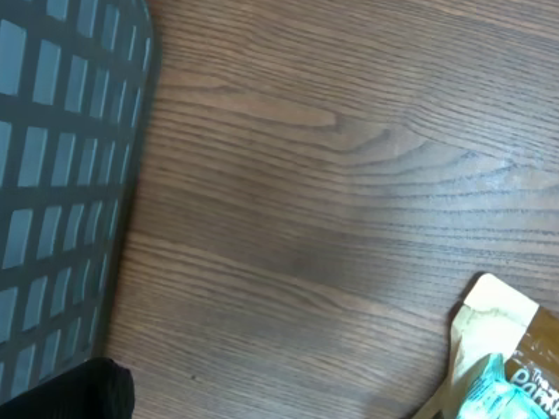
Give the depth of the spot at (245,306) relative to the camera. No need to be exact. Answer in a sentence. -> I'd say 35 cm.
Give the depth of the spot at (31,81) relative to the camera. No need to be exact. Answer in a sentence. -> I'd say 21 cm.
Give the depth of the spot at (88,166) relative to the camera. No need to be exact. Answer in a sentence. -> I'd say 28 cm.
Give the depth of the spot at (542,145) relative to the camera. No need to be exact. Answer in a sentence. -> I'd say 30 cm.
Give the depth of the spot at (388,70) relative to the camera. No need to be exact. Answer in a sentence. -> I'd say 32 cm.
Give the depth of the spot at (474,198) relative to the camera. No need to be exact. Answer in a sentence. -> I'd say 31 cm.
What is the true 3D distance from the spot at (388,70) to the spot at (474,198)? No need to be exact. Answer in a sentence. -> I'd say 11 cm.
